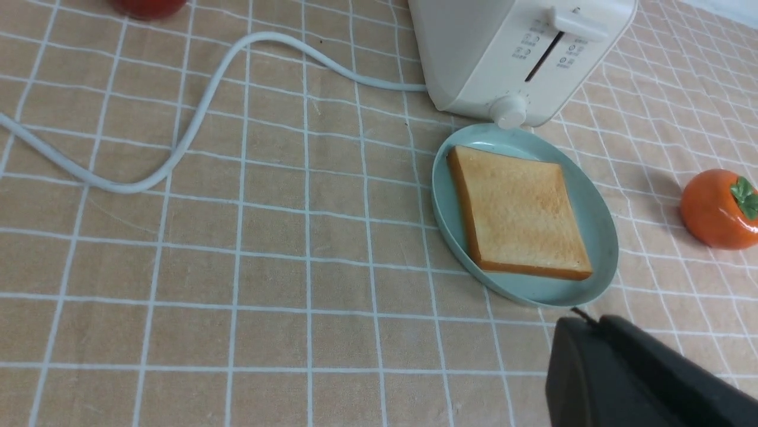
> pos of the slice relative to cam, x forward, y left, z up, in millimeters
(430, -114, -17)
